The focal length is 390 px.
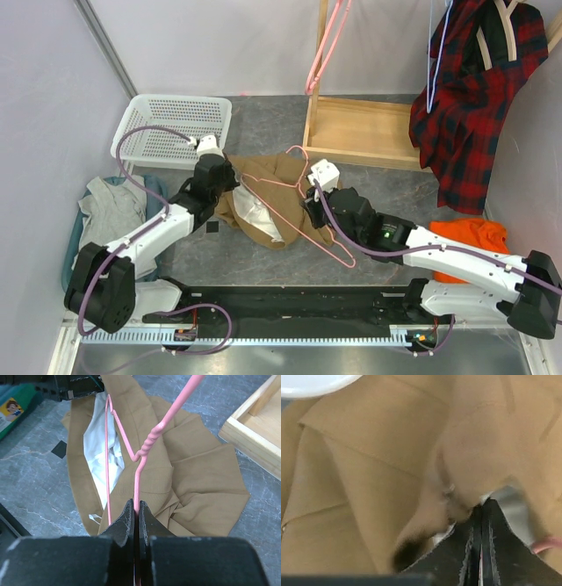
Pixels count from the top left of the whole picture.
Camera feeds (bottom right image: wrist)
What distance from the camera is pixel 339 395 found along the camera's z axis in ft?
0.752

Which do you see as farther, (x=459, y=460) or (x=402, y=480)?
(x=402, y=480)

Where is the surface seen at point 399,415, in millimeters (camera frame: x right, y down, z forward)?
(-12, -37, 224)

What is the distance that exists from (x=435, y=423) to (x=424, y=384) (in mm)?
25

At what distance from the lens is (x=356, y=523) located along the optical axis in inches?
8.99

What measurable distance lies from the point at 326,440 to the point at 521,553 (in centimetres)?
16.2

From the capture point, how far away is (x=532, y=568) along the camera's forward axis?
0.082m

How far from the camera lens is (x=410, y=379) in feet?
0.738

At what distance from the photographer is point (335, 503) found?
0.231 m

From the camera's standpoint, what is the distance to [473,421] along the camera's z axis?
0.583 ft

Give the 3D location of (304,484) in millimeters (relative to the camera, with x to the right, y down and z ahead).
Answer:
(-66, 2, 233)

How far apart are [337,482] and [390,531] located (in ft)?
0.145

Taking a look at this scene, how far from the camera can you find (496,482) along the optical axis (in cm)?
15.4

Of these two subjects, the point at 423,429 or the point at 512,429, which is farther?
the point at 423,429

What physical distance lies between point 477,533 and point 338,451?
13.4cm

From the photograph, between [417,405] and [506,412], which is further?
[417,405]

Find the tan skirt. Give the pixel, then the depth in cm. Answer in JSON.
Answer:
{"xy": [491, 411], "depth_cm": 17.8}

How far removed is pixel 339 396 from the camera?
229 millimetres
